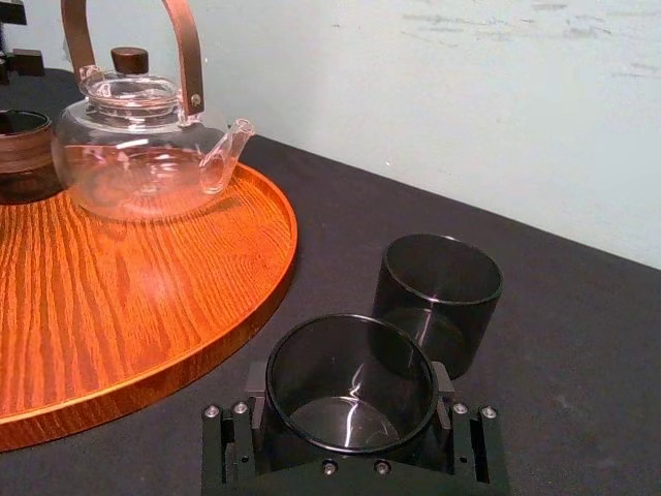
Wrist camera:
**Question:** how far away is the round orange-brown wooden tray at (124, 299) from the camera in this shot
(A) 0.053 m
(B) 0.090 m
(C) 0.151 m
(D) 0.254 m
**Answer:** D

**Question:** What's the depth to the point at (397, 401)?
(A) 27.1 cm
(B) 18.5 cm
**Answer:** B

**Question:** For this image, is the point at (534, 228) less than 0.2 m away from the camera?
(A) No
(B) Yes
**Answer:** A

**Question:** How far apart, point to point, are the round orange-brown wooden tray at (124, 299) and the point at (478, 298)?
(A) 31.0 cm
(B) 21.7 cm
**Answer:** B

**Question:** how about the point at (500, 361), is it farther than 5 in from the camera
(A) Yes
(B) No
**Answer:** A

